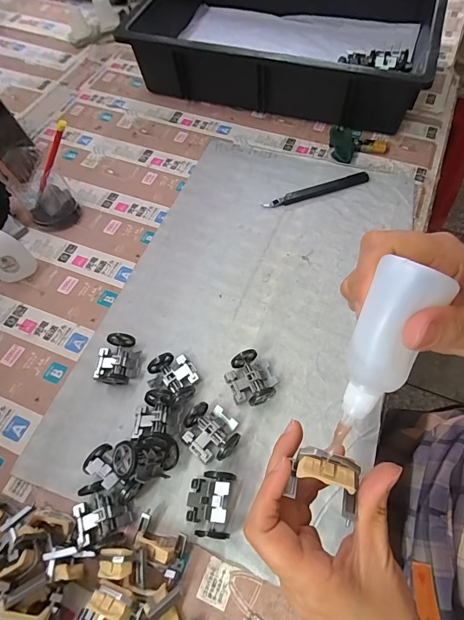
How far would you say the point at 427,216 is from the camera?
1.460ft

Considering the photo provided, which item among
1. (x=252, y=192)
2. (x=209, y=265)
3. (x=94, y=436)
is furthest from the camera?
(x=252, y=192)

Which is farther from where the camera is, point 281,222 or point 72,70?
point 72,70

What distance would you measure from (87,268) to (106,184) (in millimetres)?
141

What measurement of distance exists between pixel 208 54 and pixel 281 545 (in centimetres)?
57.2

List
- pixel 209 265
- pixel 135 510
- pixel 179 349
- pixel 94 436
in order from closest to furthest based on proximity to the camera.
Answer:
pixel 135 510 < pixel 94 436 < pixel 179 349 < pixel 209 265

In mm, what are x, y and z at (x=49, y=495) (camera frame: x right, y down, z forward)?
(-158, 161, 317)

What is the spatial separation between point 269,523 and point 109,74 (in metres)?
0.730

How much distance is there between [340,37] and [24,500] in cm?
83.9

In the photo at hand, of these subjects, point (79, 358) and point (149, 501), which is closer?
point (149, 501)

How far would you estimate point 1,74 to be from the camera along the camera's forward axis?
0.656 metres

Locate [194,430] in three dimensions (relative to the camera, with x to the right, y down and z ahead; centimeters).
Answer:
(-3.4, 11.1, 33.0)

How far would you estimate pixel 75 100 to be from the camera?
0.609 metres

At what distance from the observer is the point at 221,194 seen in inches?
19.16

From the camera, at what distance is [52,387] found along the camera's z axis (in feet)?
1.211

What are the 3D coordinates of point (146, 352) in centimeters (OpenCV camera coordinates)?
(-8.9, 4.5, 37.6)

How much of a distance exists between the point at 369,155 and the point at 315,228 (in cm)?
15.7

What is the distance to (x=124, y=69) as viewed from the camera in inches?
25.44

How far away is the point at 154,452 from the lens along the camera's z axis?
30.6 centimetres

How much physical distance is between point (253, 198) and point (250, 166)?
6.3 centimetres

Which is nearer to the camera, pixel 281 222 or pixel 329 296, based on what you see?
pixel 329 296

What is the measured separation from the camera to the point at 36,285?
1.435 feet

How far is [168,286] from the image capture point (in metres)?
0.420
